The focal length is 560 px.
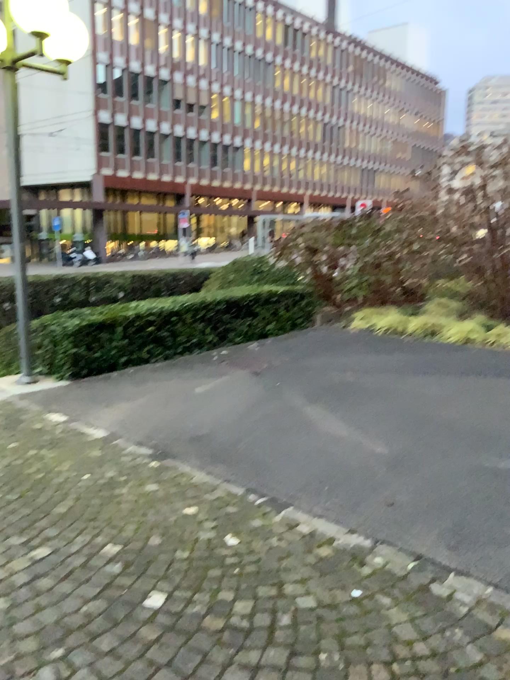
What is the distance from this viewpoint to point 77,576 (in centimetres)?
256

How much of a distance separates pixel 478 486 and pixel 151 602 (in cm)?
215

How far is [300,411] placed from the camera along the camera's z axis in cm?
495

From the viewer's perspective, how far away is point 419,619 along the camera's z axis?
7.48 feet

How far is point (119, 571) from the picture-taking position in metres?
2.60

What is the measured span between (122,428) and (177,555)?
6.38 ft

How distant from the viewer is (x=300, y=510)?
3193mm

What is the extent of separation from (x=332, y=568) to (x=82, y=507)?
4.82 ft

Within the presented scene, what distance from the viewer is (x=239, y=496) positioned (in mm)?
3348

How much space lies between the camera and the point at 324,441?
14.0 feet

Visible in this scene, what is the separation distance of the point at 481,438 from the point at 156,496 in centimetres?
253

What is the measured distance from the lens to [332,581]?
2.52 meters

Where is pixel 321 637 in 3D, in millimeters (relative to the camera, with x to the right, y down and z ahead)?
(258, 1168, 2162)

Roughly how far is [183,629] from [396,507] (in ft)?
4.92

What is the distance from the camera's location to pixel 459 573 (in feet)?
8.52

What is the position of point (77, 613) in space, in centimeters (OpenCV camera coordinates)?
(-72, 115, 231)

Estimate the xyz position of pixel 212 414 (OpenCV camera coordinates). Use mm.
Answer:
(-356, 704, 4855)
